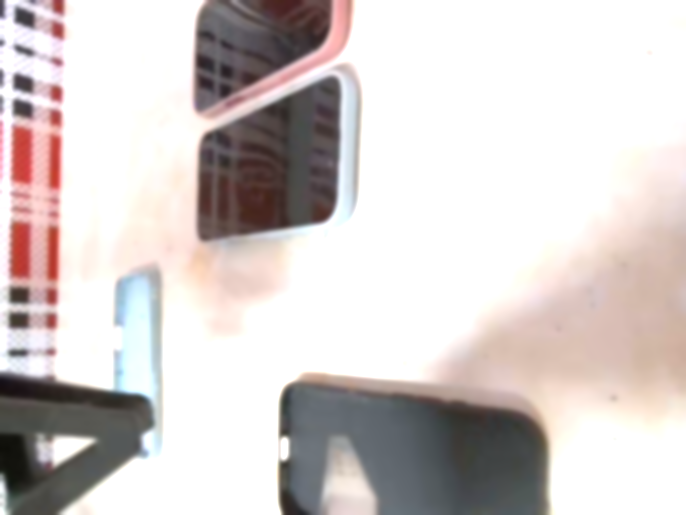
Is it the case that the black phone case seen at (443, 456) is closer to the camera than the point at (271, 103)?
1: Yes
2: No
1
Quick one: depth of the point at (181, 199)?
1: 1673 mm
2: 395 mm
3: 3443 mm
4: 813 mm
2
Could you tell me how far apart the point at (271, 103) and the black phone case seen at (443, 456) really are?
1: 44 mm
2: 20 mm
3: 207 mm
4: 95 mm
3
